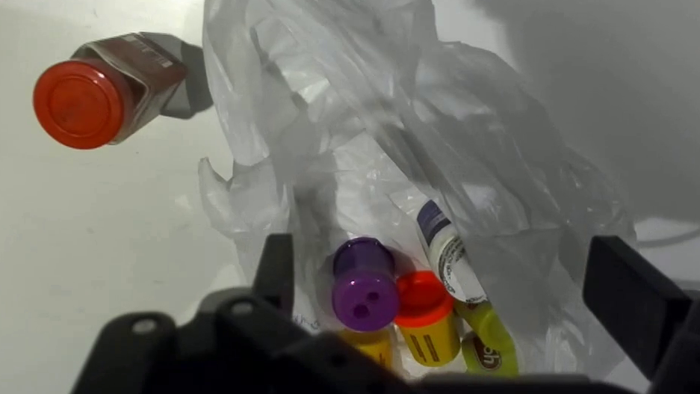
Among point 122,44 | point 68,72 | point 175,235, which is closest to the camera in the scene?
point 68,72

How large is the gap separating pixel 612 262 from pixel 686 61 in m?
0.288

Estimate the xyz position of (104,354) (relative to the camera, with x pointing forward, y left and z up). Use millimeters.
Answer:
(99, 44, -28)

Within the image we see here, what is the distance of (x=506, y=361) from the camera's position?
0.401 meters

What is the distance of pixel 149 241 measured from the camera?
40.4cm

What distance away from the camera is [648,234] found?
413 millimetres

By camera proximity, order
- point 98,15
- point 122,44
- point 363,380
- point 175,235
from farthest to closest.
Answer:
point 175,235, point 98,15, point 122,44, point 363,380

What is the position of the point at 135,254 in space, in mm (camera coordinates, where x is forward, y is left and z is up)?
(408, 160, -43)

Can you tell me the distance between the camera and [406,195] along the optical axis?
39.0 cm

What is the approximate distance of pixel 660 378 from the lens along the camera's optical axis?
0.294ft

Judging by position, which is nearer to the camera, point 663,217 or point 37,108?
point 37,108

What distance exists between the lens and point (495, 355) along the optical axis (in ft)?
1.316

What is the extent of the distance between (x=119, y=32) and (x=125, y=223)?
13.6 cm

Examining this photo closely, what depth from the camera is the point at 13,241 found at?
40.3 centimetres

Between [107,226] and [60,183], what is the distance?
0.044m

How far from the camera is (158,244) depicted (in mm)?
405

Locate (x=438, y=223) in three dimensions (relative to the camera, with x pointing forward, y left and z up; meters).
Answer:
(0.355, -0.057, -0.017)

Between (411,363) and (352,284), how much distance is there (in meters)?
0.119

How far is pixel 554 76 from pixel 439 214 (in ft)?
0.396

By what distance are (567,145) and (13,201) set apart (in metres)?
0.396

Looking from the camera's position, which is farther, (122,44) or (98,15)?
(98,15)

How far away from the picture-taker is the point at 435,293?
0.392 meters
